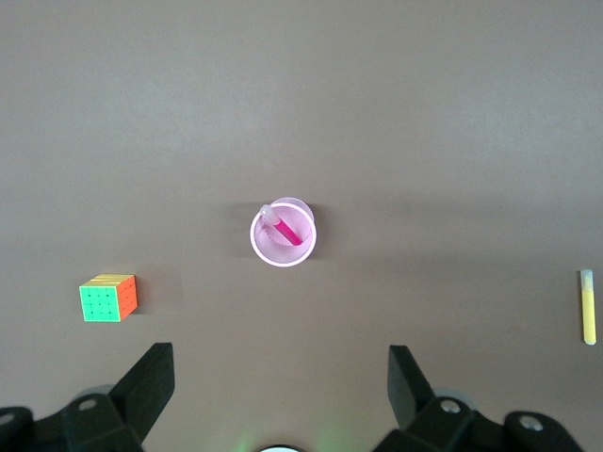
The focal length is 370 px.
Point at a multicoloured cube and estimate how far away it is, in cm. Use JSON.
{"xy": [107, 296], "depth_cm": 56.5}
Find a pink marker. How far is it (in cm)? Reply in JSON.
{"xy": [268, 216], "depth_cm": 48.6}
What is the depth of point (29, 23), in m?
0.55
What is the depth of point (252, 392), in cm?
65.8
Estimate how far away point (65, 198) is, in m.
0.60
